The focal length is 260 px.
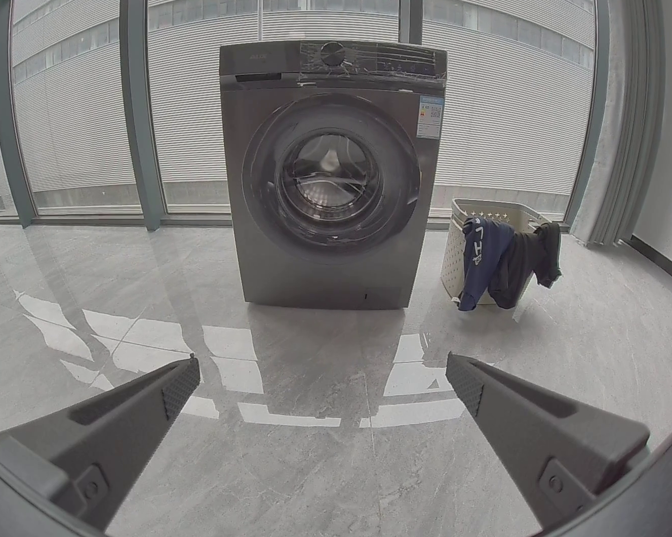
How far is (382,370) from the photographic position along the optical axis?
0.753 metres

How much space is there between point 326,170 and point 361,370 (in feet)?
1.882

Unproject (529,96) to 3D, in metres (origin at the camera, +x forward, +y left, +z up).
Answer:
(1.202, -1.229, 1.003)

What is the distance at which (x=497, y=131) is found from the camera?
1.331 meters

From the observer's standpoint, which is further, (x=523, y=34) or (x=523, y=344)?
(x=523, y=34)

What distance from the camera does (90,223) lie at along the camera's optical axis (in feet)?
4.632

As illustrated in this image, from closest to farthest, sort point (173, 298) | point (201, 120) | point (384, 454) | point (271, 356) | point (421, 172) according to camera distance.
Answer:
point (384, 454) < point (421, 172) < point (271, 356) < point (173, 298) < point (201, 120)

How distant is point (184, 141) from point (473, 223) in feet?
4.996

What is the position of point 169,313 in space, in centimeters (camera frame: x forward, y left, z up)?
(86.9, 60.7, -18.1)

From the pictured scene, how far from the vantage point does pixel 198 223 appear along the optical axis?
1.477 metres

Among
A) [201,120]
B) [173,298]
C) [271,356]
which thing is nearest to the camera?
[271,356]

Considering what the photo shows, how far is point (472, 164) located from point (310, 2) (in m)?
1.299

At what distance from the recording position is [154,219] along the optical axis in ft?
4.563

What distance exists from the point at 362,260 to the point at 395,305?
0.234m

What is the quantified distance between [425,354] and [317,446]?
0.422 meters

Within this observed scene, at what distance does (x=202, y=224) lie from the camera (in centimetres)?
148.9

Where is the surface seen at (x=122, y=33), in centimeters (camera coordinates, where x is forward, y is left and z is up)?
(75.7, 110.5, 118.7)

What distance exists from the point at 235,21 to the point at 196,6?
26.1cm

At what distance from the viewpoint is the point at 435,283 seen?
3.672 ft

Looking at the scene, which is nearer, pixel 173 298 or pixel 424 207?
pixel 424 207

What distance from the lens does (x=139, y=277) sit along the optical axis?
102.2 cm

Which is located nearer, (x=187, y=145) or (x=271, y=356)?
(x=271, y=356)

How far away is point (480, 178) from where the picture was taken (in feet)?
4.904
